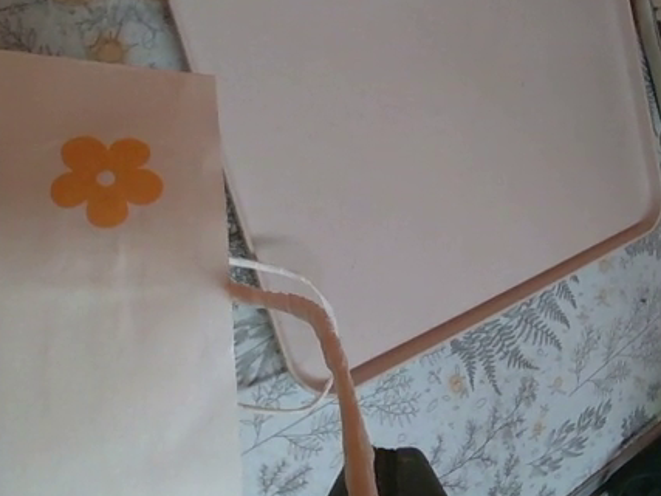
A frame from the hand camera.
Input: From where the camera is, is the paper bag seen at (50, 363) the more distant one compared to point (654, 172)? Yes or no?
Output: No.
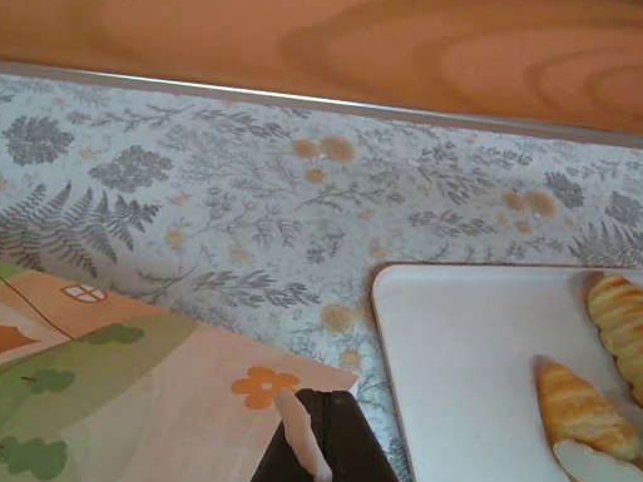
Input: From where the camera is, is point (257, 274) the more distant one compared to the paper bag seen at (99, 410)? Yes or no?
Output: Yes.
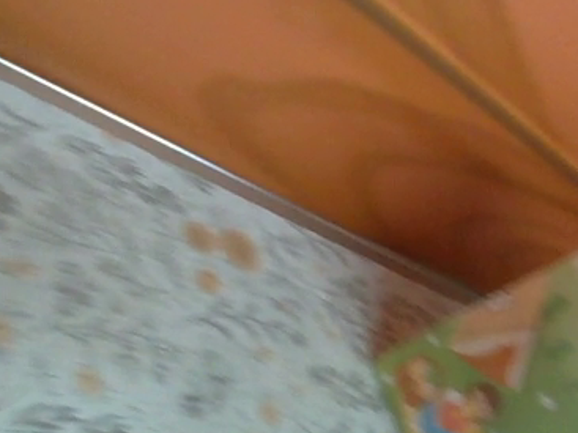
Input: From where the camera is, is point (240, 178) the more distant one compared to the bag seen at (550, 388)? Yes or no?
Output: Yes.
